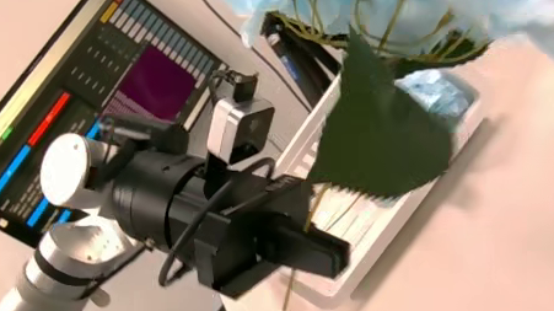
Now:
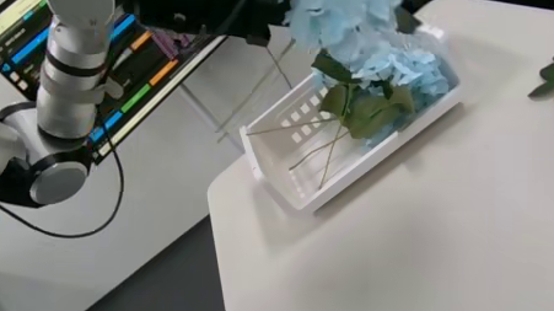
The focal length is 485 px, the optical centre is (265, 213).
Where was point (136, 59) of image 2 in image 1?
hidden
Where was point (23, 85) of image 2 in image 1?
[3, 223]
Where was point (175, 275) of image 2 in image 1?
out of view
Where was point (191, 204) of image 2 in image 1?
[208, 291]
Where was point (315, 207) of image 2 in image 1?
[349, 289]
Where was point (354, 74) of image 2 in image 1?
hidden
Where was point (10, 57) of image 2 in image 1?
out of view
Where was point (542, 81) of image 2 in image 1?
out of view
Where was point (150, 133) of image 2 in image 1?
hidden
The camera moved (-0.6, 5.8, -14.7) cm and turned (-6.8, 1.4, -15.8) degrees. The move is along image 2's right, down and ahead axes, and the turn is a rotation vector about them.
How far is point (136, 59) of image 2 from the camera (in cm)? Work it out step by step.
In image 1: hidden, so can't triangulate
Estimated depth ≈ 195.9 cm
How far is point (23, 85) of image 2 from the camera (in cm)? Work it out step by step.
In image 1: (3, 223)
Lens distortion: small
Without the rotation = (3, 223) rotated by (6.8, -1.4, 15.8) degrees = (-1, 90)
Disparity in x = -1 − 23 = -24 px
Pixels from centre = -1 − 265 = -266 px
Depth = (focal length × move right − pixels from centre × move ahead) / disparity = (485 × (-0.6) − (-266) × (-14.7)) / (-24) = (-291 − 3910.2) / (-24) = -4201.2 / (-24) = 175.0 cm
